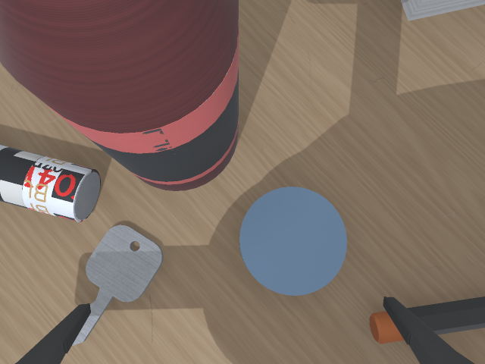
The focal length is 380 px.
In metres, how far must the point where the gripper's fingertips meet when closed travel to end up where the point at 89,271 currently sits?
0.059

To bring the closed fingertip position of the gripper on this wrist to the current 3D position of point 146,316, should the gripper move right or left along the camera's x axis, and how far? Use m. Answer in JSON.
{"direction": "left", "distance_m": 0.035}

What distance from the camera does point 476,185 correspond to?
160 mm

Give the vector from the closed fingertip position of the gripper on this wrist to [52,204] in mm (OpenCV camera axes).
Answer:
(-67, -37, -3)

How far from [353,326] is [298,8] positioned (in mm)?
139

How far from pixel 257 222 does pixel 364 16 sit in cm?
10.8

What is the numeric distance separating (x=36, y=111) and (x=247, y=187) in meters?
0.096

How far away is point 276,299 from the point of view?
151 millimetres

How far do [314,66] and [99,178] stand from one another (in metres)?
0.103

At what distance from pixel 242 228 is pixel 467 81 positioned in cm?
12.0

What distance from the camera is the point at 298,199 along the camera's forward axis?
147mm

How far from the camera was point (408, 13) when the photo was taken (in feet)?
0.569

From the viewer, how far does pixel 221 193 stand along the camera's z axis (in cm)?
15.8

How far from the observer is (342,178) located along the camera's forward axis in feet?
0.526

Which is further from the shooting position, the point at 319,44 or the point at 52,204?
the point at 319,44

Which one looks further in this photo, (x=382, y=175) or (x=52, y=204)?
(x=382, y=175)

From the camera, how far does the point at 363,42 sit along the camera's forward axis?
0.172m

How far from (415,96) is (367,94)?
0.84 inches

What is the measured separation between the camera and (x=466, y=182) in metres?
0.161

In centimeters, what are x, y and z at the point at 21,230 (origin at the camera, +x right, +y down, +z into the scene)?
(-8.9, 1.9, 15.5)

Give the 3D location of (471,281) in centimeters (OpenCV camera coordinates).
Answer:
(9.1, 3.9, 15.3)

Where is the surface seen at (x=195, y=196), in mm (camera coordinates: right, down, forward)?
(-20, 6, 158)

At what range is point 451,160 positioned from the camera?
0.162 metres
